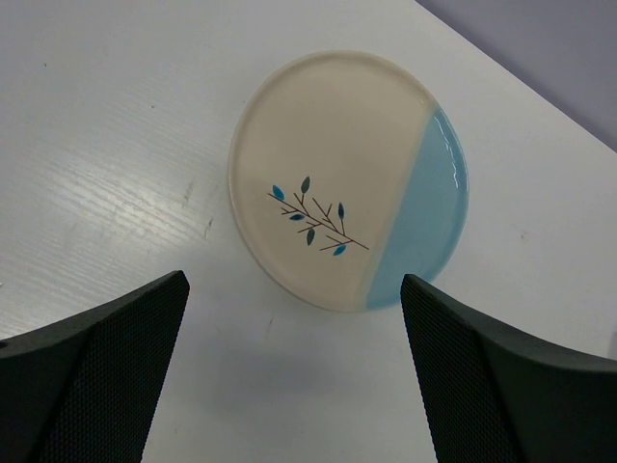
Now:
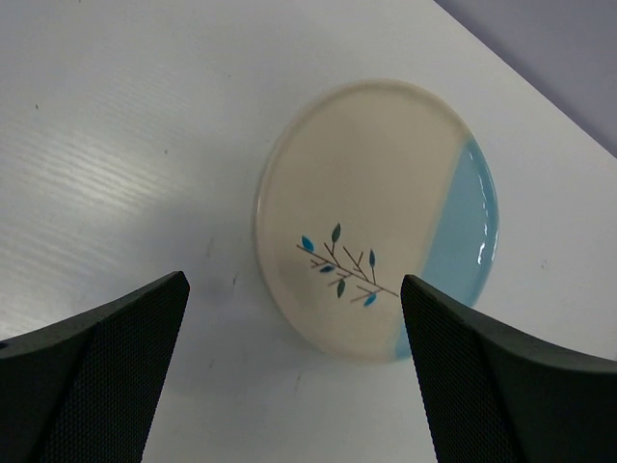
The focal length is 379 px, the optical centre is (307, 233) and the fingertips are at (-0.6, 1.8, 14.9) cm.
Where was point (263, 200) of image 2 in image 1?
[238, 151]
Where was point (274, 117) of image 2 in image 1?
[249, 81]
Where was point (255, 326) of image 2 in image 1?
[229, 266]
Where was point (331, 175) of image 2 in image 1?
[300, 132]
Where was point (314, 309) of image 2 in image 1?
[285, 254]
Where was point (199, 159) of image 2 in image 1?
[181, 114]
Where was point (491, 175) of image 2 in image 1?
[459, 142]
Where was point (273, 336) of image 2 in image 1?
[245, 276]
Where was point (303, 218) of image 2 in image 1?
[274, 169]
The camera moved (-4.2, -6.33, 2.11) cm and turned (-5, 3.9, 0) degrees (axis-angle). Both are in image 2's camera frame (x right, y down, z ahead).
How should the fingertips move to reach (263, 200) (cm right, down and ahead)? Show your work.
Same point in image 1: (238, 151)
Lens distortion: small
With the camera's turn undone = (238, 151) rotated by (5, -3.9, 0) degrees = (209, 114)
Disparity in y = 114 − 200 = -86 px
Pixels from centre = 114 − 233 = -119 px
Depth = (focal length × move down − pixels from centre × move ahead) ÷ disparity = (379 × (-6.33) − (-119) × 2.11) ÷ (-86) = (-2399.07 − (-251.09)) ÷ (-86) = -2147.98 ÷ (-86) = 25.0 cm
Right of the camera = (x − centre x) × depth ÷ focal length = (263 − 307) × 25.0 ÷ 379 = -2.9 cm
Down from the camera = (y − centre y) × depth ÷ focal length = (200 − 233) × 25.0 ÷ 379 = -2.2 cm
Offset = (right, down, depth) − fingertips = (-2.9, -2.2, 25.0) − (-0.6, 1.8, 14.9) = (-2.3, -4.0, 10.1) cm
Is that point where the fingertips would close? no
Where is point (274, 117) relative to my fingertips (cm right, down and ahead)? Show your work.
Same point in image 1: (249, 81)
Lens distortion: small
With the camera's turn undone = (249, 81) rotated by (5, -3.9, 0) degrees = (219, 39)
Disparity in y = 39 − 117 = -78 px
Pixels from centre = 39 − 233 = -194 px
Depth = (focal length × move down − pixels from centre × move ahead) ÷ disparity = (379 × (-6.33) − (-194) × 2.11) ÷ (-78) = (-2399.07 − (-409.34)) ÷ (-78) = -1989.73 ÷ (-78) = 25.5 cm
Right of the camera = (x − centre x) × depth ÷ focal length = (274 − 307) × 25.5 ÷ 379 = -2.2 cm
Down from the camera = (y − centre y) × depth ÷ focal length = (117 − 233) × 25.5 ÷ 379 = -7.8 cm
Offset = (right, down, depth) − fingertips = (-2.2, -7.8, 25.5) − (-0.6, 1.8, 14.9) = (-1.6, -9.6, 10.6) cm
Is that point where the fingertips would close? no
